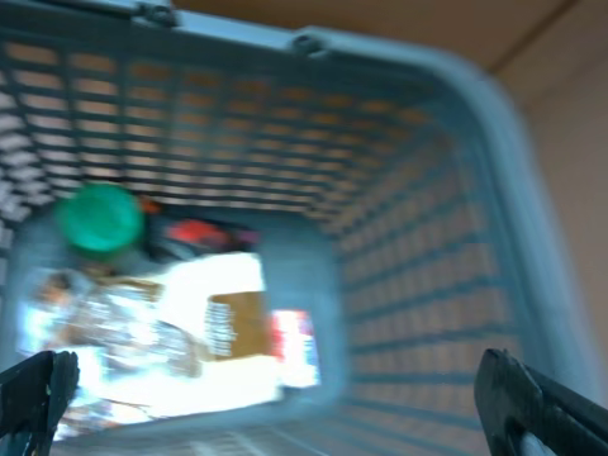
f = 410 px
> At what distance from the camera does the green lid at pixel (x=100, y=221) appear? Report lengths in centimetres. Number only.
35.9
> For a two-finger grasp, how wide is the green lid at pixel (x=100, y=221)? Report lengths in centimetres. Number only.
6.5
